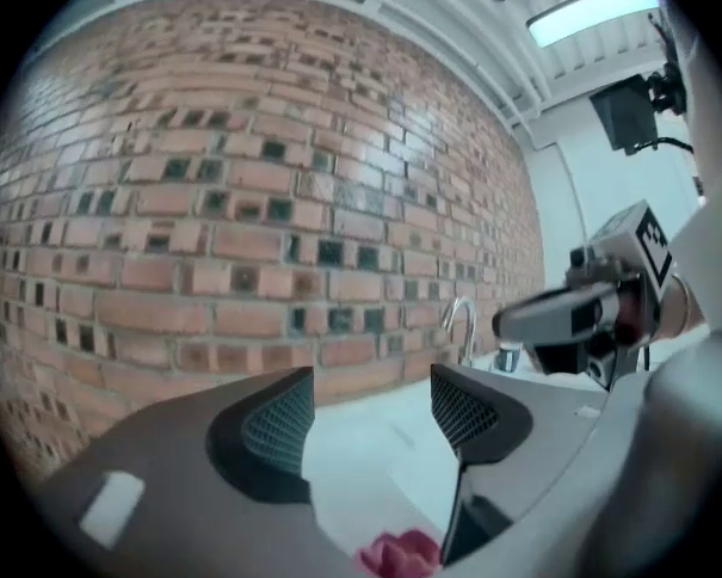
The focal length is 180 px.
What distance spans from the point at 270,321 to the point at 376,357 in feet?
0.736

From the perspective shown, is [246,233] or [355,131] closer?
[246,233]

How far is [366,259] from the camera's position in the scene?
36.3 cm

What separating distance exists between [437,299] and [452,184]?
0.385 metres

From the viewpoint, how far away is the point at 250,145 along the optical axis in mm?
251

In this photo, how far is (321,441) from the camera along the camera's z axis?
0.256 metres

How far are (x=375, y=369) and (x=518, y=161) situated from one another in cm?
175.2

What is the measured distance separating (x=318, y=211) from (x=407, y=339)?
1.110 feet

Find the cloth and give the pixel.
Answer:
(400, 557)

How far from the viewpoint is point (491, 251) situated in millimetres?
597

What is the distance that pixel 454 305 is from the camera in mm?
353

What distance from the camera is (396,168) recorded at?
0.396 metres

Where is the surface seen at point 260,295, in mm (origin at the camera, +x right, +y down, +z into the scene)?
(-166, 12, 278)

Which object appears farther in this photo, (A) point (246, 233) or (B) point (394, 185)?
(B) point (394, 185)

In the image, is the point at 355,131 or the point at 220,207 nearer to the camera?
the point at 220,207

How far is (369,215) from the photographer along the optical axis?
1.194ft

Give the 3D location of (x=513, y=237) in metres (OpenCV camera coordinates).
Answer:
(0.775, -0.260, 0.723)

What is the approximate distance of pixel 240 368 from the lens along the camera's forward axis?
10.25 inches
